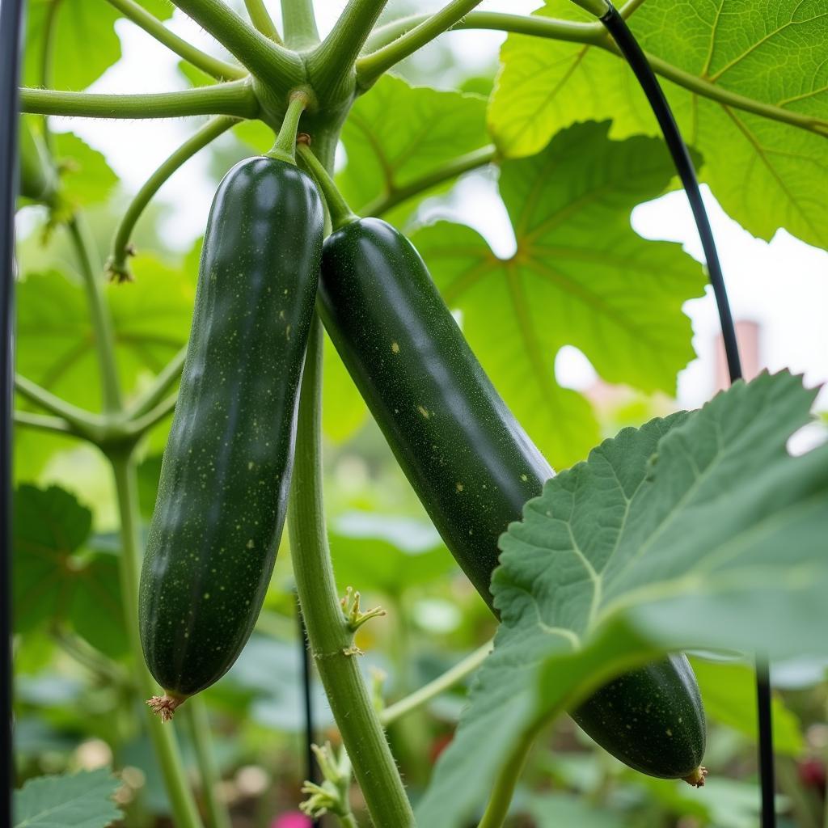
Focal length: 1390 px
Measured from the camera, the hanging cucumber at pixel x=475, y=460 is 45.9 centimeters away.
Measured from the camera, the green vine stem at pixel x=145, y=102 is 47.8 centimeters away.
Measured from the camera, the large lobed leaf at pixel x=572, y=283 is 70.3 centimeters away.
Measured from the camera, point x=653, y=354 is 71.7 centimeters away.
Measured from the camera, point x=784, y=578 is 32.9 centimeters away.
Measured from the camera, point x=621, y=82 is 60.7 centimeters away.
